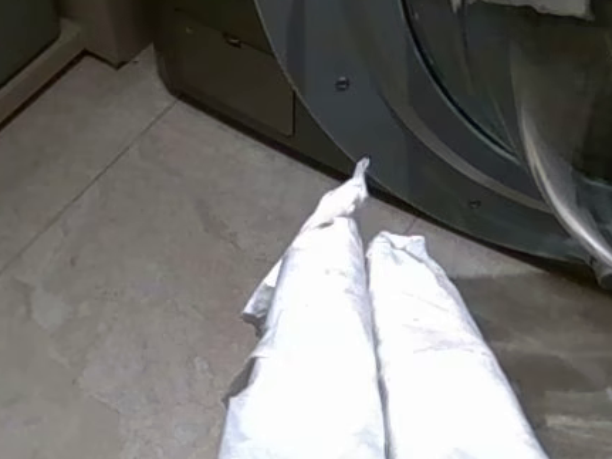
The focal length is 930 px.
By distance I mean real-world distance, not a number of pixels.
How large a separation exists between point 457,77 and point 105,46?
0.741 metres

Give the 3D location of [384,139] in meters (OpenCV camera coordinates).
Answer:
(0.045, -0.053, 0.569)

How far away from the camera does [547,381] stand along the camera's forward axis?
958mm

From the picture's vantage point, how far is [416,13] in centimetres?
50.7

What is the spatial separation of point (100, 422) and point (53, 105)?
450 mm

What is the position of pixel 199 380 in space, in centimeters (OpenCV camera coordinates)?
(-11.2, 15.6, 95.1)

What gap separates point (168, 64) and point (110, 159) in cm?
13.4

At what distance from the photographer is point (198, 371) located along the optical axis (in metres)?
0.958

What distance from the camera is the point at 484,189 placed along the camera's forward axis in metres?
0.599

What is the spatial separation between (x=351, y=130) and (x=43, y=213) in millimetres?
618

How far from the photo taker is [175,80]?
115.0cm

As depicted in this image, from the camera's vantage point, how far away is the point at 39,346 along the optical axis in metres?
0.976

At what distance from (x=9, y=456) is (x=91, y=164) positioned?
1.249ft

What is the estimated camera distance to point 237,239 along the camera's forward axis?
1.062 meters

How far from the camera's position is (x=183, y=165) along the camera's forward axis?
1.126 m

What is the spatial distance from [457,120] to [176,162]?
624 mm

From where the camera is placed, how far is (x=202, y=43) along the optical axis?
1068 millimetres

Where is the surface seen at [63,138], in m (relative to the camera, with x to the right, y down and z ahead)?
(-0.302, -0.111, 1.149)
